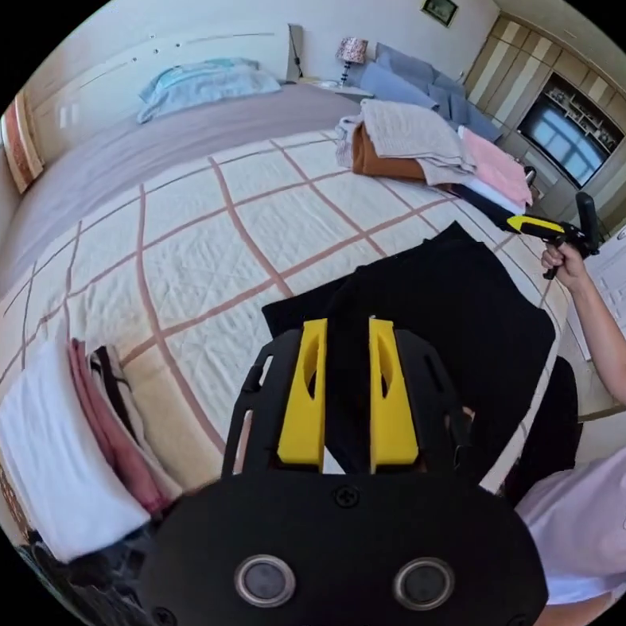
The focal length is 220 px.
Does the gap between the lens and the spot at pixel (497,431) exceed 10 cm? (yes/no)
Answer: Yes.
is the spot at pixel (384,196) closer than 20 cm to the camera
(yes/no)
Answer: No.
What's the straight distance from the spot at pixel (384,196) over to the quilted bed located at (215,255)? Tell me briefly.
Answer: Approximately 37 cm.
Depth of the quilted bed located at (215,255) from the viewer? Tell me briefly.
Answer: 32 cm or so.
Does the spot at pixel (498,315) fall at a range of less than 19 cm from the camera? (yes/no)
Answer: No.
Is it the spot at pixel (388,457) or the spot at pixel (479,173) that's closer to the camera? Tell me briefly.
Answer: Should be the spot at pixel (388,457).
